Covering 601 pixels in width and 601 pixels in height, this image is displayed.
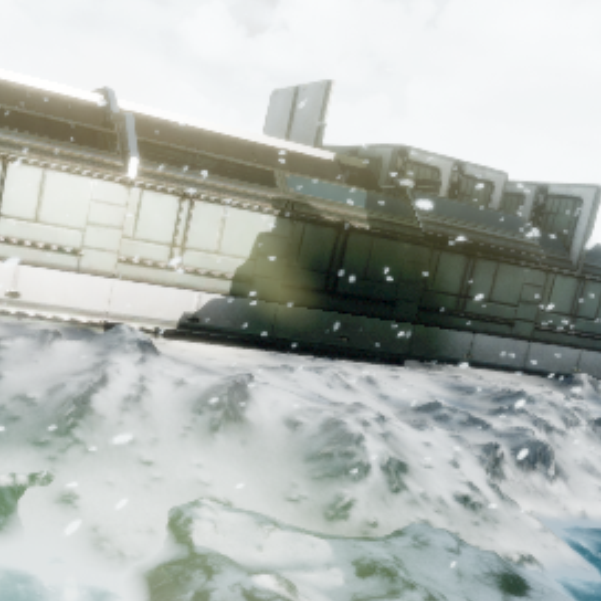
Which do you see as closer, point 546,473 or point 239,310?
point 546,473

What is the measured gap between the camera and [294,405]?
35.7ft

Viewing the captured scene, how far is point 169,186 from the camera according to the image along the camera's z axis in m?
13.5

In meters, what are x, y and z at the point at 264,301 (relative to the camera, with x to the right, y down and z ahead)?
(-0.84, 0.03, 14.69)

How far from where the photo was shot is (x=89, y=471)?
799 centimetres

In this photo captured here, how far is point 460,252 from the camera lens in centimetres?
1711

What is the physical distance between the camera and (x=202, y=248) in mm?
13755

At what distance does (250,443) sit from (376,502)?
178 cm

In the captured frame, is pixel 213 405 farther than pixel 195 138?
No

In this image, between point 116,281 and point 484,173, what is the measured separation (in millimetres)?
10887

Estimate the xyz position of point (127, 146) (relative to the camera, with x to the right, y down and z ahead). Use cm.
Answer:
(-337, -295, 1323)

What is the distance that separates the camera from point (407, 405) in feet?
45.4

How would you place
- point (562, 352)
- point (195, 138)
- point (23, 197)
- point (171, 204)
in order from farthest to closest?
point (562, 352), point (195, 138), point (171, 204), point (23, 197)

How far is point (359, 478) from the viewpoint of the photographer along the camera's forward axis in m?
9.51

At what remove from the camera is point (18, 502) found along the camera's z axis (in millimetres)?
7140

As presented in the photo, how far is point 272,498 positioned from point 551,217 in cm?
1426

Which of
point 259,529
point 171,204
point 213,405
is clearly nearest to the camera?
point 259,529

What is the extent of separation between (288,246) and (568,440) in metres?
6.28

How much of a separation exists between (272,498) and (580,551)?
472cm

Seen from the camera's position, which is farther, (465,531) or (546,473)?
(546,473)

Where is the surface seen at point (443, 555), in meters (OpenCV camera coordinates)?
(1.53, 2.90, 8.46)

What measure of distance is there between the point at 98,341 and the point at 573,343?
1318cm

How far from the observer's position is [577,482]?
12.8 metres
